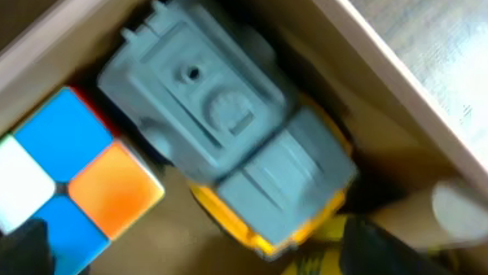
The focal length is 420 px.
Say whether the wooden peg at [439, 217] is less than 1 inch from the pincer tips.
Nope.

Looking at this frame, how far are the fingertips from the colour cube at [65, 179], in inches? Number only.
2.5

